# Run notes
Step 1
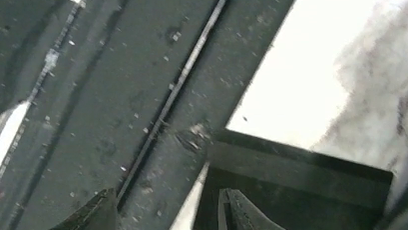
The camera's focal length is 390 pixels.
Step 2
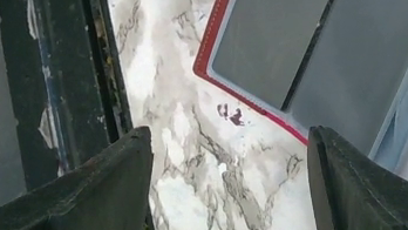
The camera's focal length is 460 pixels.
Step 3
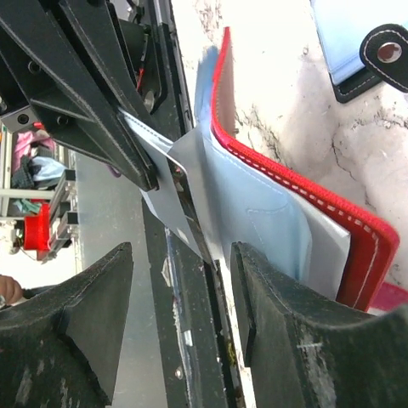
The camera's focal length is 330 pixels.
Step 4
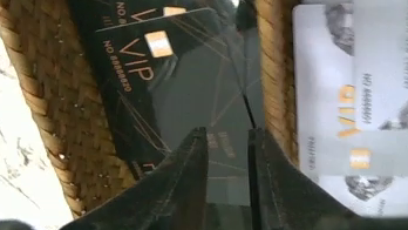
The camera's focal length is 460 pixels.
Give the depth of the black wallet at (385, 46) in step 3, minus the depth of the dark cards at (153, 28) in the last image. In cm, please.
-3.6 centimetres
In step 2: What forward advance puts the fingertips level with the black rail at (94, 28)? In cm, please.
Around 19.1 centimetres
